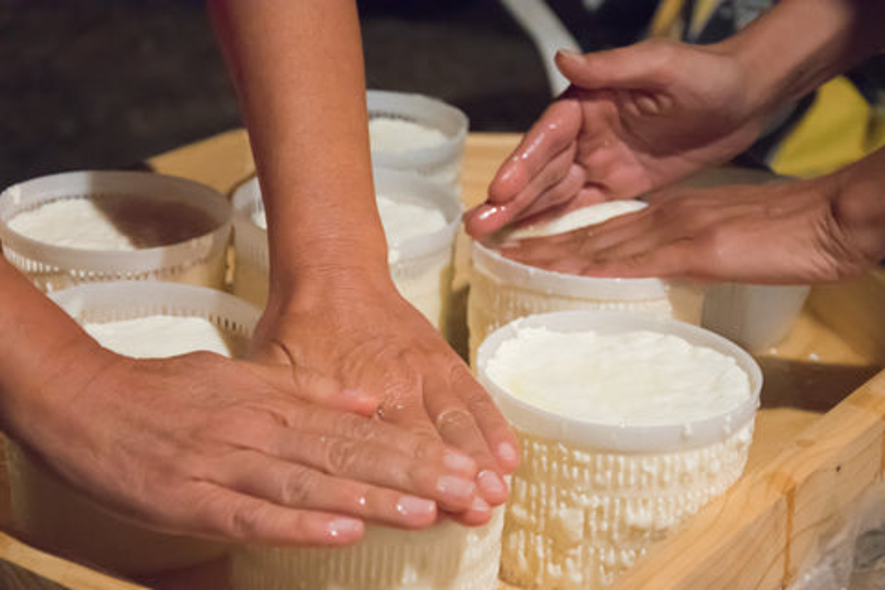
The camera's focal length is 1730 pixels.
[request] From this vantage point, how far off is the plastic cup near (x=404, y=255)? No need to be exact. Reply in plain English.
[reply] I'd estimate 88 centimeters.
[request] Measure how much further back the white cheese near (x=401, y=135) is relative to the white ricotta in mold near (x=618, y=377). No need to be exact. Reply in plain English.
[reply] Around 32 centimeters deeper.
[request] I want to know how far the spot at pixel (x=762, y=35) is from the camera. No need to be exact. Reply in plain English.
[reply] It's 101 centimeters away.
